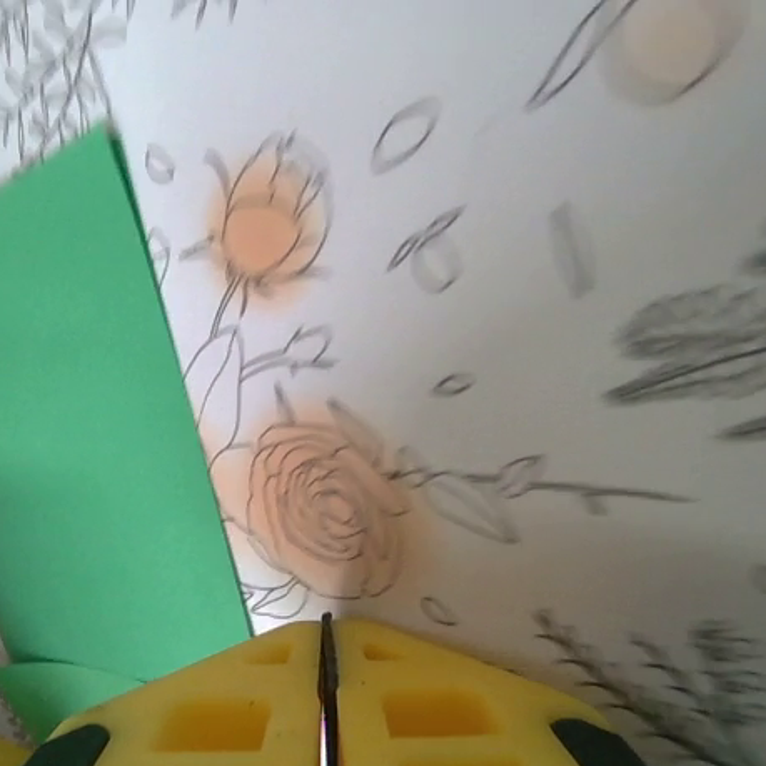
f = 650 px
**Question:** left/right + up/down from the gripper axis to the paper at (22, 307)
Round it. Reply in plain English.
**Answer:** In the gripper's own frame, pointing the fingers straight at the paper at (22, 307) calls for a shift of 6 cm left and 4 cm up.

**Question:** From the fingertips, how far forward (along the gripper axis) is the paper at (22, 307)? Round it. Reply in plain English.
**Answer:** The approach depth from the fingertips to the paper at (22, 307) is about 5 cm.

